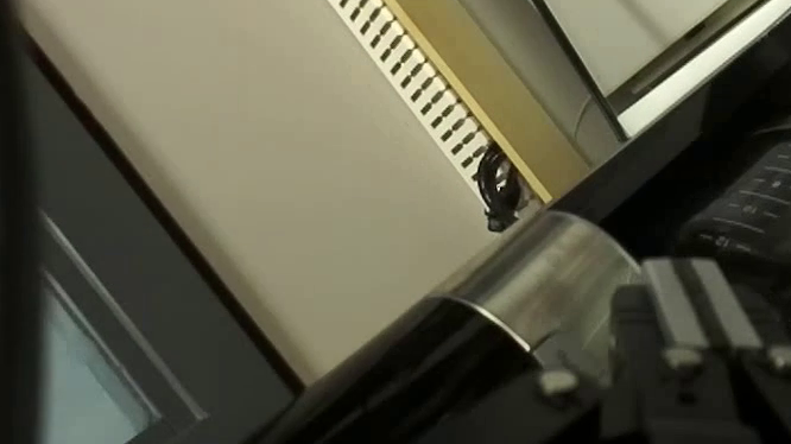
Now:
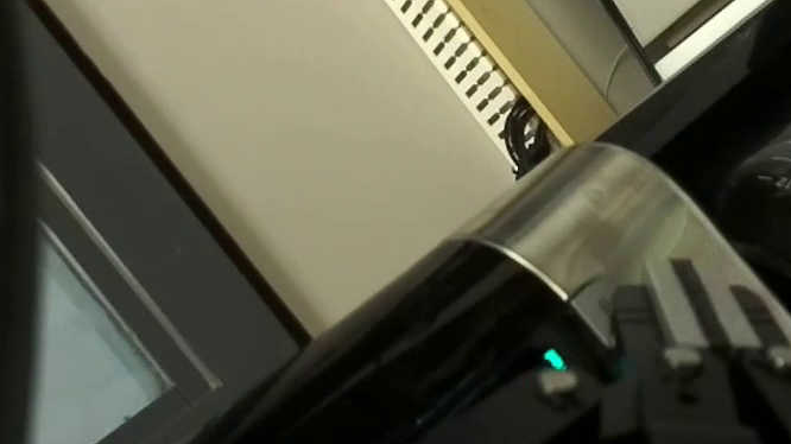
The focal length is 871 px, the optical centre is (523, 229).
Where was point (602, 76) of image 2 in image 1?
[569, 122]
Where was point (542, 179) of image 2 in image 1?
[510, 243]
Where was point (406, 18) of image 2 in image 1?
[385, 66]
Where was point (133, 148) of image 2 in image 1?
[124, 191]
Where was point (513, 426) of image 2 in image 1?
on the gripper
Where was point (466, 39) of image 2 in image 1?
[441, 87]
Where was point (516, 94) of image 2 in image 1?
[488, 139]
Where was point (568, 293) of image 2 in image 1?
[530, 345]
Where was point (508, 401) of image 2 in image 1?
on the gripper
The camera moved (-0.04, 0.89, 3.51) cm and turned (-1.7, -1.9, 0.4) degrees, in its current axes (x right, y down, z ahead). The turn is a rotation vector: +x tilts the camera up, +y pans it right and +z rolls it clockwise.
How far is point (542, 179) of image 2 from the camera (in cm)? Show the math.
Match in image 1: (510, 243)
Lens distortion: small
Corrected for the turn = (510, 243) rotated by (1.7, 1.9, -0.4) degrees = (539, 217)
Parallax in y = 217 − 179 = 38 px
Pixels from centre = 217 − 229 = -12 px
Depth = (focal length × move down − pixels from centre × move ahead) / parallax = (871 × 0.89 − (-12) × 3.51) / 38 = (775.19 − (-42.12)) / 38 = 817.31 / 38 = 21.5 cm
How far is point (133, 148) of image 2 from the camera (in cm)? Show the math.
Match in image 1: (124, 191)
Lens distortion: small
Corrected for the turn = (124, 191) rotated by (1.7, 1.9, -0.4) degrees = (157, 168)
Parallax in x = 157 − 133 = 24 px
Pixels from centre = 157 − 523 = -366 px
Depth = (focal length × move right − pixels from centre × move ahead) / parallax = (871 × (-0.04) − (-366) × 3.51) / 24 = (-34.84 − (-1284.66)) / 24 = 1249.82 / 24 = 52.1 cm
